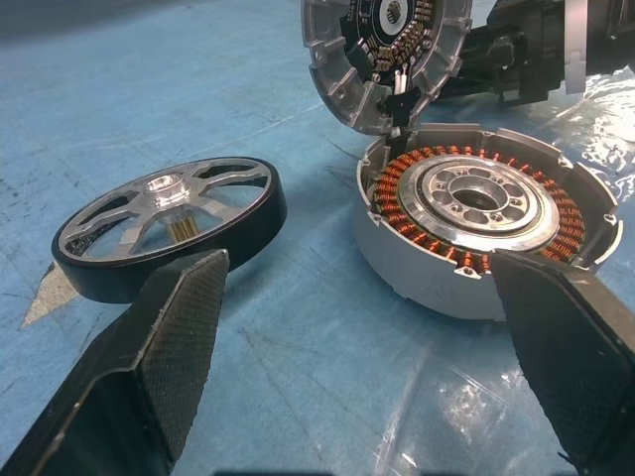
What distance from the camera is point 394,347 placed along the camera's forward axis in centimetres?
13.3

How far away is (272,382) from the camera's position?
0.405 feet

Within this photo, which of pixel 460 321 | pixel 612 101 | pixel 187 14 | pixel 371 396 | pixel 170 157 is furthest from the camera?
pixel 187 14

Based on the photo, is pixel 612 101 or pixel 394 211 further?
pixel 612 101

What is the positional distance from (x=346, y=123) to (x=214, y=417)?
11.3cm

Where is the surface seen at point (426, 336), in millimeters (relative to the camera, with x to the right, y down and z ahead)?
(37, 34, 136)

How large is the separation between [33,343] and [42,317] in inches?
0.42

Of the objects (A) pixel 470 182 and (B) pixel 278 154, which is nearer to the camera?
(A) pixel 470 182

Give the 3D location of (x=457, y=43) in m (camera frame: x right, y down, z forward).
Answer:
(0.061, -0.086, 0.170)

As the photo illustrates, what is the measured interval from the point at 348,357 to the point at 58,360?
96 mm

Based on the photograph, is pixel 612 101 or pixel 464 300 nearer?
pixel 464 300

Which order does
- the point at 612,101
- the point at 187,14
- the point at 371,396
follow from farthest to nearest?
1. the point at 187,14
2. the point at 612,101
3. the point at 371,396

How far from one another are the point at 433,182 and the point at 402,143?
1.14 inches

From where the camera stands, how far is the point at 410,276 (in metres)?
0.130

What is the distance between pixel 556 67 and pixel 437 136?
99 millimetres

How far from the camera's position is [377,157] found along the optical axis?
0.551 feet

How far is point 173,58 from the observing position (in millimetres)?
319

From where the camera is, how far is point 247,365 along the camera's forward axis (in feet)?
0.418

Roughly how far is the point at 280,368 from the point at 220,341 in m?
0.023

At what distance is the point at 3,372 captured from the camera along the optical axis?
125 mm

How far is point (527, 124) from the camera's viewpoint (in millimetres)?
247

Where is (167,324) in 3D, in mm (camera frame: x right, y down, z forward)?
(-27, 15, 69)

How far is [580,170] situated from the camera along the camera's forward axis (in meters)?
0.154
